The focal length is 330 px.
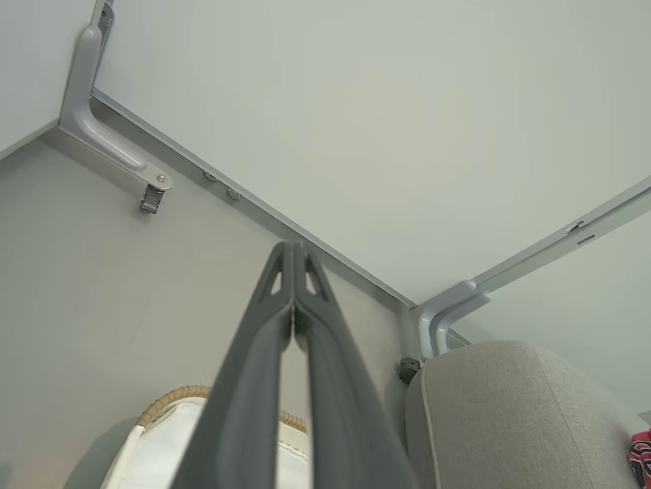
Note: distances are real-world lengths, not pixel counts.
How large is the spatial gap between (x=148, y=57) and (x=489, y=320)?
3.409 feet

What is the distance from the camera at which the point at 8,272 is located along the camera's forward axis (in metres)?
0.399

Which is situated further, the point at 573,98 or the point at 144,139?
the point at 144,139

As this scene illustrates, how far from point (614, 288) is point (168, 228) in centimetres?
105.2

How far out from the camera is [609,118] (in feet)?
1.958

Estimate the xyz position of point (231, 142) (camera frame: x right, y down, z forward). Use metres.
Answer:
(-0.189, -0.207, 0.645)

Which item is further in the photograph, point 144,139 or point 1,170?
point 144,139

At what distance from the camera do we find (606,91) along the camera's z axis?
0.565 meters

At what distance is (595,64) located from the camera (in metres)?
0.537

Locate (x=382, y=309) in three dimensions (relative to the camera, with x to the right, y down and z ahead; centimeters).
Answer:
(16.0, 18.3, 96.9)

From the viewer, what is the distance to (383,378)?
0.808 metres

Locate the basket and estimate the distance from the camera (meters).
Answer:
[174,397], 0.331 meters

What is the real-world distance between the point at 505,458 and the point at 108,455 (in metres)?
0.558

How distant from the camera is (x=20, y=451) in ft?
1.059

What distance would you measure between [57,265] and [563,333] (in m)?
1.222

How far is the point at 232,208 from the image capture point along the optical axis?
77.8cm

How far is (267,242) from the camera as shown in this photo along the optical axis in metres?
0.797

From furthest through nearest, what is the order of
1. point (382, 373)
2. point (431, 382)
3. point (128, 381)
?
point (382, 373) → point (431, 382) → point (128, 381)

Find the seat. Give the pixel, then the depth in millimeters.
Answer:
[513,407], 562 millimeters
